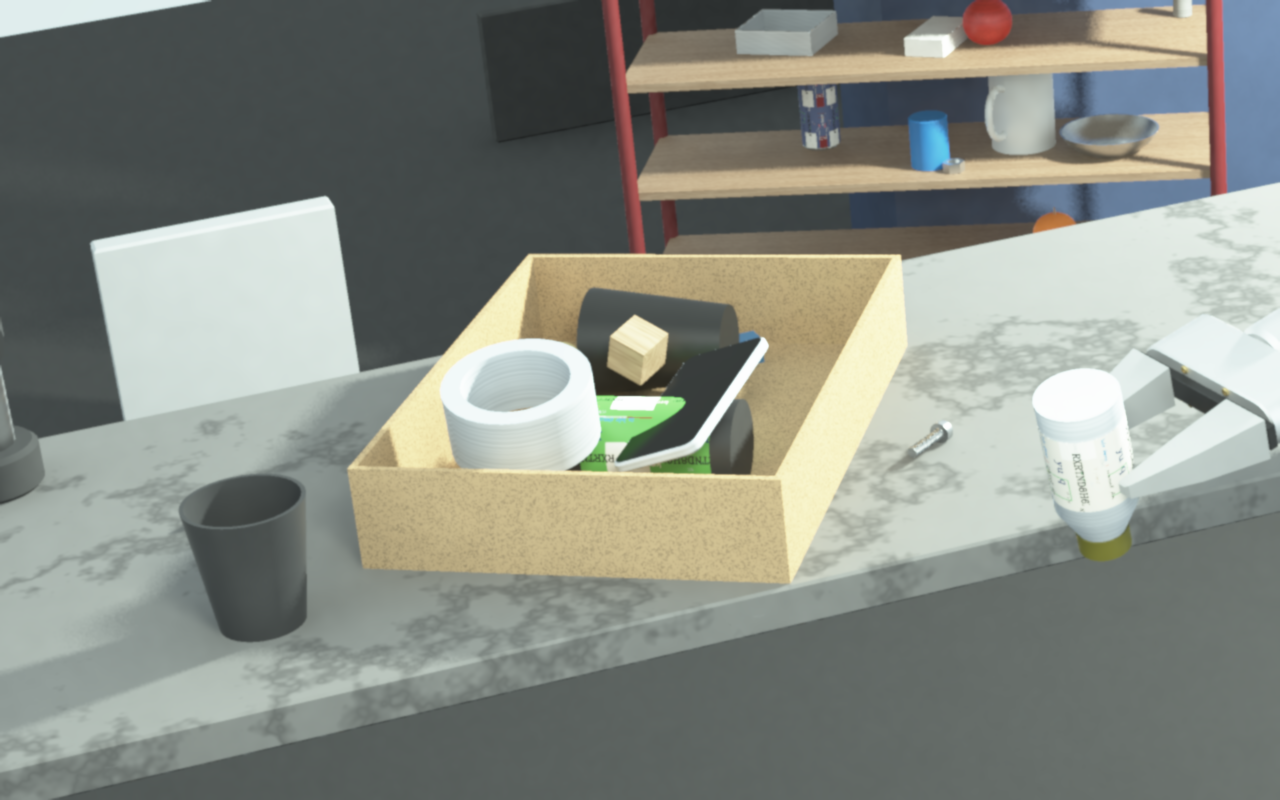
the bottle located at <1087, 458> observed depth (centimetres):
155
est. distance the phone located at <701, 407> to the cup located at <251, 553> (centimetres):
33
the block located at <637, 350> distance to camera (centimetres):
208
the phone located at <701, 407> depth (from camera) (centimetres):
197
